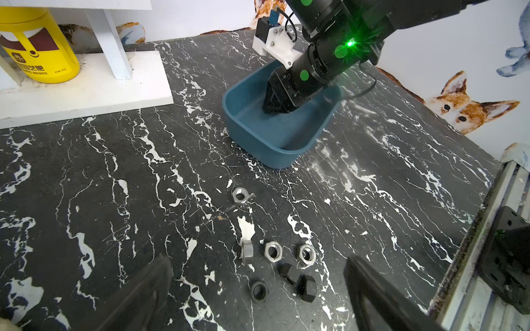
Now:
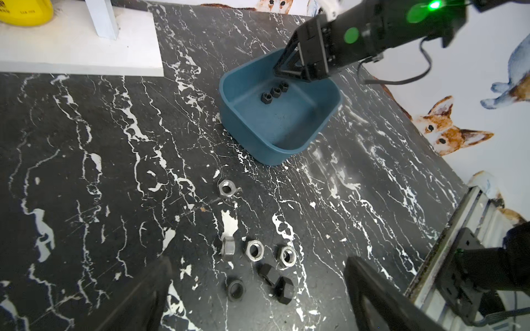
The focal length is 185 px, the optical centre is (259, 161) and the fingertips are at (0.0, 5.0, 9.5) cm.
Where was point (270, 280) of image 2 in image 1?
[291, 279]
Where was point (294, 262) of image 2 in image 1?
[315, 260]
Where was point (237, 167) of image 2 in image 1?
[248, 175]
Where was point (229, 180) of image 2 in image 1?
[242, 188]
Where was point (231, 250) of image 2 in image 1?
[250, 252]
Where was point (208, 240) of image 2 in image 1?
[228, 246]
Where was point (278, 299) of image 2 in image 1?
[302, 297]
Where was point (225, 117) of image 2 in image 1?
[231, 130]
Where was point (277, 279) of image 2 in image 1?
[298, 278]
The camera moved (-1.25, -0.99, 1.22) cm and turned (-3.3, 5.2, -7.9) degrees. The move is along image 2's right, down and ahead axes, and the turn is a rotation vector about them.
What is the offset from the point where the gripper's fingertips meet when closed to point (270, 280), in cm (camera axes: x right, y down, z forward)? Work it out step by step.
Match in image 1: (291, 279)
Lens distortion: small
Corrected for the turn = (291, 279) rotated by (3.3, -5.2, 7.9) degrees = (258, 266)
Shift in y = 266 - 280 = -14 px
Pixels from centre = 266 - 161 = 105 px
Depth = (focal length · move down - pixels from centre · move ahead) / shift = (185 · (-0.99) - 105 · 1.22) / (-14) = (-183.15 - 128.1) / (-14) = -311.25 / (-14) = 22.2 cm
Right of the camera ≈ 1.3 cm
Down from the camera ≈ 13.4 cm
Offset = (right, down, depth) - fingertips = (1.3, 13.4, 22.2) - (0.0, 5.0, 9.5) = (1.3, 8.4, 12.7) cm
Would closing now pinch that exact spot? no
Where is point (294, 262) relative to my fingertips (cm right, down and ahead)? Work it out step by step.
Match in image 1: (315, 260)
Lens distortion: small, but non-square pixels can throw off triangulation
Estimated depth ≈ 24.7 cm
Right of the camera ≈ 4.8 cm
Down from the camera ≈ 12.6 cm
Offset = (right, down, depth) - fingertips = (4.8, 12.6, 24.7) - (0.0, 5.0, 9.5) = (4.8, 7.6, 15.2) cm
Would closing now pinch that exact spot? no
